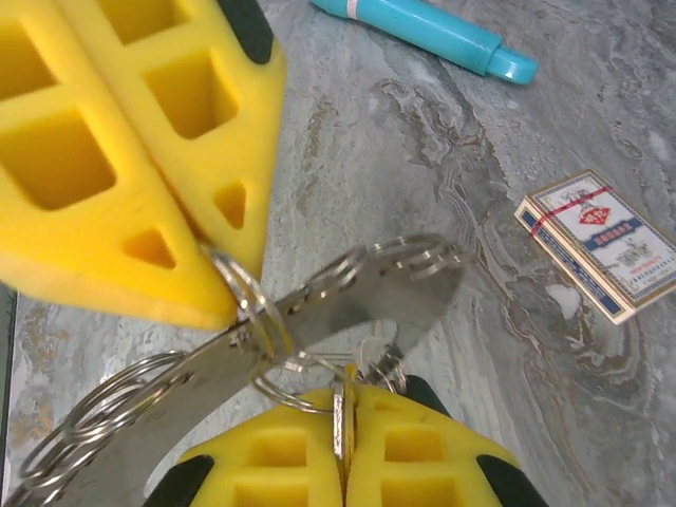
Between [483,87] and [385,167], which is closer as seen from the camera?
[385,167]

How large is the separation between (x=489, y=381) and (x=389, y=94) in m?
0.237

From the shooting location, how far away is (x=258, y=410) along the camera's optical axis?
196 mm

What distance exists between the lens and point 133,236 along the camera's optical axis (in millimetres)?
51

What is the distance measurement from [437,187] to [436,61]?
0.154 metres

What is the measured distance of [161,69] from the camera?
0.055 m

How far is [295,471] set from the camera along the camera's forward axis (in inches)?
2.36

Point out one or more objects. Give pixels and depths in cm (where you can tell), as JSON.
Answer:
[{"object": "red-and-white card box", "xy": [597, 244], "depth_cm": 23.7}, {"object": "thin flat key", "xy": [339, 410], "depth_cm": 7.6}, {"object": "teal pen", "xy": [421, 27], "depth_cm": 35.1}, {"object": "flat silver metal tag", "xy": [358, 290]}, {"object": "keyring", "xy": [249, 299]}]

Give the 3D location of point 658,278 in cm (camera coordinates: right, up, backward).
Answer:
(17.6, -1.3, -22.6)

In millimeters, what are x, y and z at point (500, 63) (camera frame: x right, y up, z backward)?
(132, 156, -335)

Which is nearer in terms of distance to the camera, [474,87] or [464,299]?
[464,299]

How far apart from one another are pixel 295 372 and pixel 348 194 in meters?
0.123

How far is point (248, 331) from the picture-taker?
64 mm

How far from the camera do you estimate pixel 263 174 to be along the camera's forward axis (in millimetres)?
61

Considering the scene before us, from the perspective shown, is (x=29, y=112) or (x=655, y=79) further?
(x=655, y=79)

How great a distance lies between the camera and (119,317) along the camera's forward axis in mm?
219

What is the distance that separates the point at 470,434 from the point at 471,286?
179 mm

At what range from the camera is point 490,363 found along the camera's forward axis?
214mm
